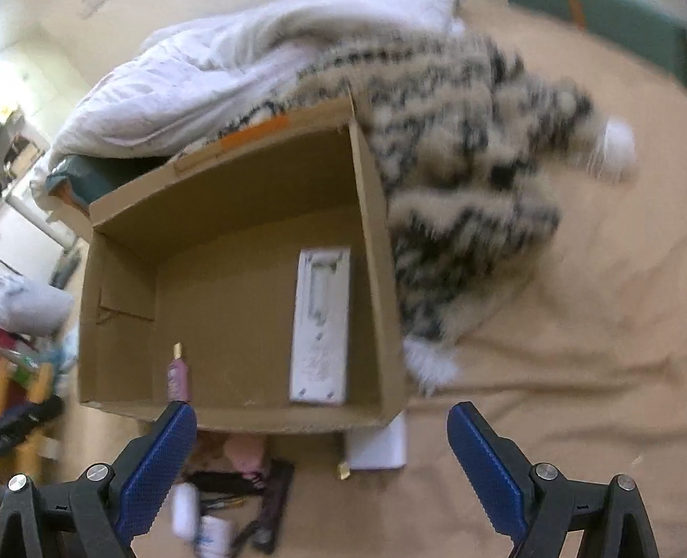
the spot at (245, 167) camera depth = 22 cm
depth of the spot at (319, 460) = 21 cm
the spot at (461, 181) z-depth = 25 cm
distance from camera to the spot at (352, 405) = 22 cm
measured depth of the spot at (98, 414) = 31 cm
